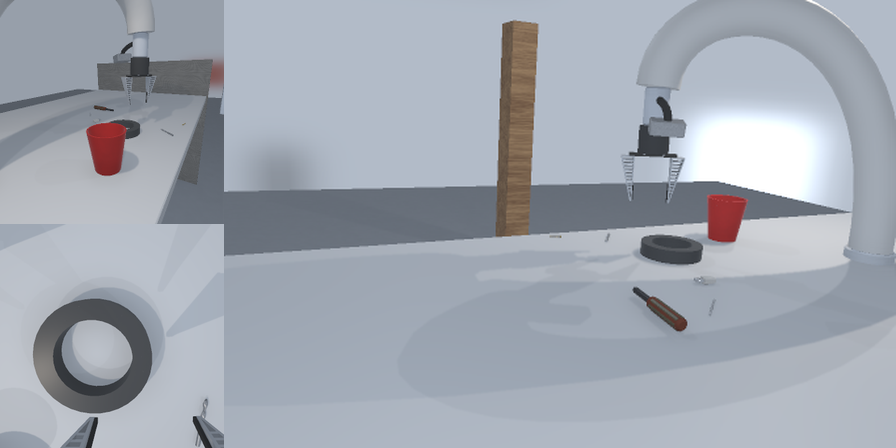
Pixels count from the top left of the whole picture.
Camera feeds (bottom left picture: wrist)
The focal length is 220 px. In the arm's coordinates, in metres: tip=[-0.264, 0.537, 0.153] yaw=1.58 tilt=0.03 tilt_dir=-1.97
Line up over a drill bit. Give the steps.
Drill bit: pixel (203, 416)
Where the gripper would land: (142, 378)
Gap right in the image ≈ 0.071 m
Gap up in the image ≈ -0.054 m
Image right, in the arm's axes = (cos(yaw), sin(yaw)) = (cos(1.58), sin(1.58)) = (-0.009, 1.000)
Image up, in the arm's axes = (-sin(yaw), cos(yaw)) = (-1.000, -0.009)
Move = gap right × image right + gap up × image up = 0.071 × (-0.009, 1.000) + (-0.054) × (-1.000, -0.009) = (0.053, 0.071) m
New position = tip + move = (-0.264, 0.537) + (0.053, 0.071) = (-0.211, 0.608) m
Length of the move = √(0.053² + 0.071²) = 0.089 m
Lined up already (within 0.02 m)? 0.089 ≥ 0.02, so no
